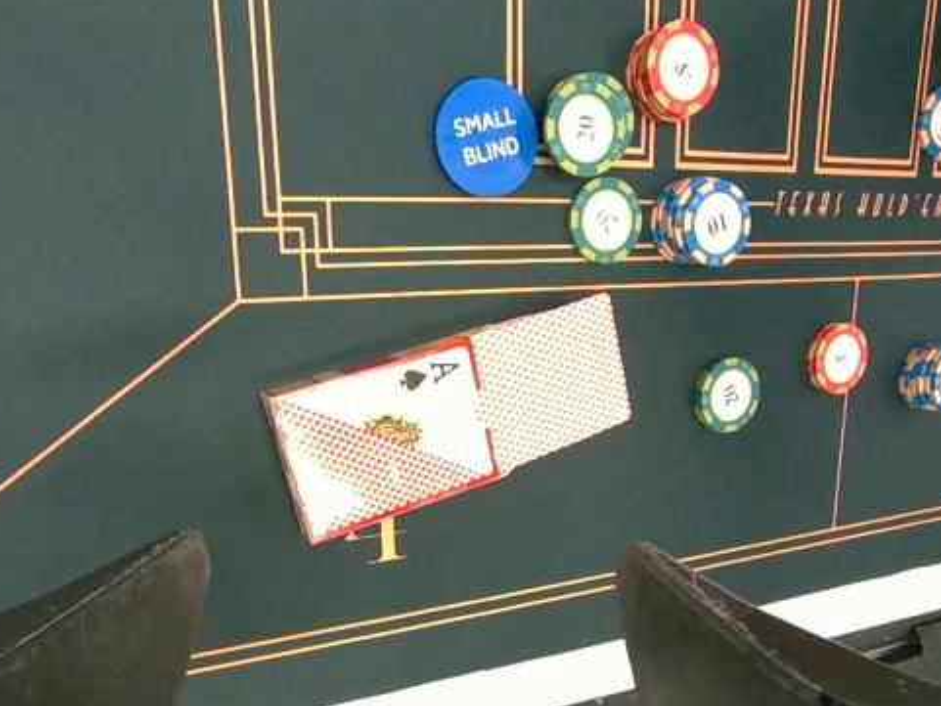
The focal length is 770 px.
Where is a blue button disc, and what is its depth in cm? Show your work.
Position in the image: (484, 126)
Edges: (486, 79), (486, 194)
Apparent span = 194 − 79 = 115 px
Actual span ≈ 4.7 cm
Distance from the camera = focal length × actual span / apparent span = 770 × 4.7 / 115 = 31.5 cm
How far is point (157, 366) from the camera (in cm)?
30.5
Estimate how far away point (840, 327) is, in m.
0.43
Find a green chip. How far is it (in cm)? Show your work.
Position in the image: (587, 126)
Edges: (589, 73), (589, 176)
Apparent span = 176 − 73 = 103 px
Actual span ≈ 4.3 cm
Distance from the camera = focal length × actual span / apparent span = 770 × 4.3 / 103 = 32.1 cm
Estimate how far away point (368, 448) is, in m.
0.32
